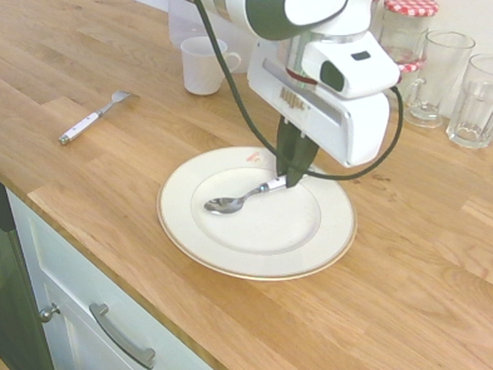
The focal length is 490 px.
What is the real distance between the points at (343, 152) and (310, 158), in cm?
9.2
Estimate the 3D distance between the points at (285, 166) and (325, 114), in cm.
12.2
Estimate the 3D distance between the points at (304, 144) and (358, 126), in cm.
10.5
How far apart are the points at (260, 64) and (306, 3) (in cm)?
20.2
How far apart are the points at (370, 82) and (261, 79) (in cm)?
16.8
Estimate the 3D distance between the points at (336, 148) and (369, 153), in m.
0.03
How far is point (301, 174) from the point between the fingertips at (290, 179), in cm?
2.3
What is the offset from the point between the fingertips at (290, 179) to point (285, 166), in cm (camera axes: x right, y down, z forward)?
-1.0, -1.8, -1.4
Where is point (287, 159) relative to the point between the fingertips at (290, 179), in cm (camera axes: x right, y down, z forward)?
-0.8, -2.5, -2.0
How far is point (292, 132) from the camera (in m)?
0.60
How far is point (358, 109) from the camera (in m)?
0.47
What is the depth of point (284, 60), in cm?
51.6
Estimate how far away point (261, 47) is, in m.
0.59
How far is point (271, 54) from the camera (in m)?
0.57
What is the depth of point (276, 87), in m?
0.58
